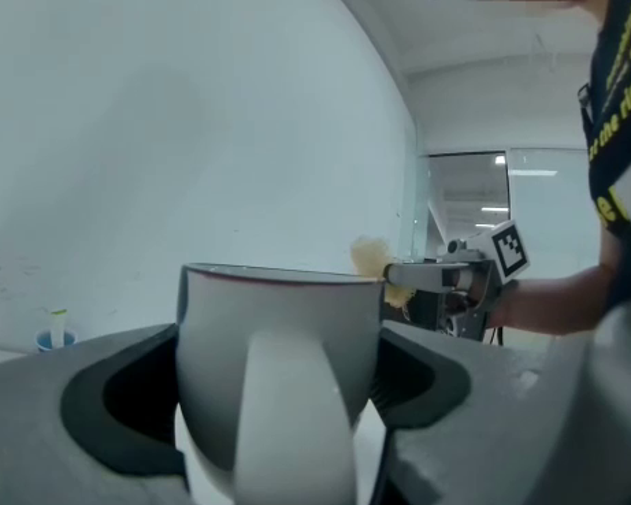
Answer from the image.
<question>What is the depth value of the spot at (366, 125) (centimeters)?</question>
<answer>97.4 cm</answer>
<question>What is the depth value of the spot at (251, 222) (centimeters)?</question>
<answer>51.5 cm</answer>
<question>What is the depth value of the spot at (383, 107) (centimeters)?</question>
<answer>117.6 cm</answer>
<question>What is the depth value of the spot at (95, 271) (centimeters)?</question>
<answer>24.9 cm</answer>
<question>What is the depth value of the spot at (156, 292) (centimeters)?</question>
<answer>35.2 cm</answer>
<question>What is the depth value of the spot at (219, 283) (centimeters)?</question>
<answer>5.8 cm</answer>
